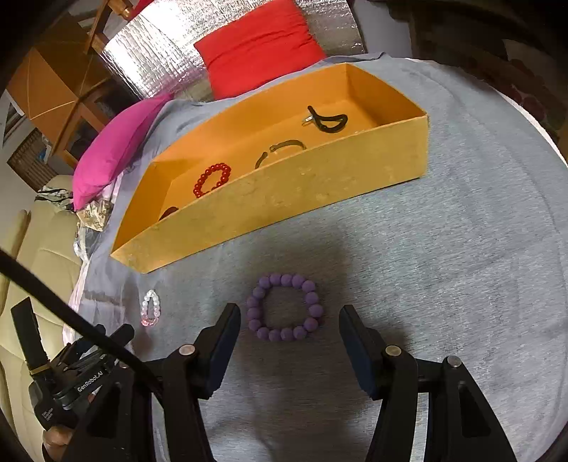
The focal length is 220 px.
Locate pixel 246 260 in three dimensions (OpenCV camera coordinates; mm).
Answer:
(-37, 9, 194)

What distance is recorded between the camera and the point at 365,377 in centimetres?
7.0

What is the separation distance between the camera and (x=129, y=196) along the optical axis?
1.538 ft

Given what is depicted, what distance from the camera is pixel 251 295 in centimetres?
17.1

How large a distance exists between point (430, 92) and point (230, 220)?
32.6 centimetres

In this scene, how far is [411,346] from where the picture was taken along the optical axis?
0.111 metres

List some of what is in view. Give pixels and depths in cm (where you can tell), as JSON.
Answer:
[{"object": "orange box", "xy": [284, 198], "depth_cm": 17.2}, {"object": "red bead bracelet", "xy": [211, 178]}, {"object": "purple bead bracelet", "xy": [284, 307]}, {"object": "thin metal bangle", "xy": [280, 151]}]

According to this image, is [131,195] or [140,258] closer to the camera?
[140,258]

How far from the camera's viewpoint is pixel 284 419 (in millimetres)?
118

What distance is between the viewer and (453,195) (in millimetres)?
143

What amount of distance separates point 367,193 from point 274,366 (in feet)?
0.518

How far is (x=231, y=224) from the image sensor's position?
0.633 feet

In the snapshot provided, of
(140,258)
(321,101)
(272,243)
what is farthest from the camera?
(321,101)

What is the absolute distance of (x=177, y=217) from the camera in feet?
0.572

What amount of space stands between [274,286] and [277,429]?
111 mm

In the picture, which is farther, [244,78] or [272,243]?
[244,78]

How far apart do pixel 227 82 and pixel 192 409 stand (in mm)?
791

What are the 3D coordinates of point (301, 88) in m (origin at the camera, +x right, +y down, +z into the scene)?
(0.019, -0.228, 0.244)
